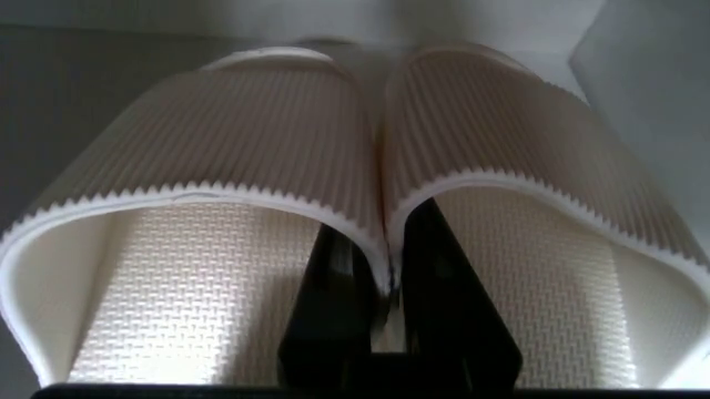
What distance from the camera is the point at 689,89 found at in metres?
0.257

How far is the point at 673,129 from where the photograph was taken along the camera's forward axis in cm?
27.5
